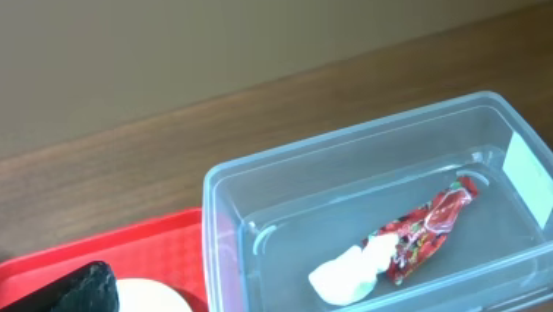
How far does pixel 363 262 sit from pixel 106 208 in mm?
346

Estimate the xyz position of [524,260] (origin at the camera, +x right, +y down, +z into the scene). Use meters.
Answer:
(0.193, 0.082, 0.355)

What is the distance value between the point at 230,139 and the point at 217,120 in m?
0.050

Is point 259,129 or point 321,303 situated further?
point 259,129

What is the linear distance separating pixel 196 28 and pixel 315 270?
35.8 cm

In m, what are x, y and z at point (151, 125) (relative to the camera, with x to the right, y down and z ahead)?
(-0.178, -0.046, 0.720)

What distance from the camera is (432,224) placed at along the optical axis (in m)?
0.474

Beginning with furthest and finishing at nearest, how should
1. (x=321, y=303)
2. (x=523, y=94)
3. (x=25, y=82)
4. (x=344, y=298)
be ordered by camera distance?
(x=25, y=82) > (x=523, y=94) > (x=321, y=303) > (x=344, y=298)

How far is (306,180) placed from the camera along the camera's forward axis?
518 millimetres

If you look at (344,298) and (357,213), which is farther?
(357,213)

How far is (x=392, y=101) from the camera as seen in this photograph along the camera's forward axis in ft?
2.095

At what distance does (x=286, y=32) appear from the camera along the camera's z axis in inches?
26.62

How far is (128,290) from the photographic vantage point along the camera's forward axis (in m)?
0.519

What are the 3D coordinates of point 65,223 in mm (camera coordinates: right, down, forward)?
(-253, 80, 628)

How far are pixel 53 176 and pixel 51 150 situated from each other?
57 millimetres

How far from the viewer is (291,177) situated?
50.8 centimetres

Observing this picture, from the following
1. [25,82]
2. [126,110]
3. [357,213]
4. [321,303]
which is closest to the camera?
[321,303]

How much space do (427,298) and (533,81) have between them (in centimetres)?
39.1

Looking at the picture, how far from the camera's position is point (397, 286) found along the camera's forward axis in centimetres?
45.4

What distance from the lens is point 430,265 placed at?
463mm

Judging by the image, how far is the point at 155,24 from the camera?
0.634 meters

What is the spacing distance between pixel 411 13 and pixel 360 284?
0.437 m

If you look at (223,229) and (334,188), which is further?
(334,188)
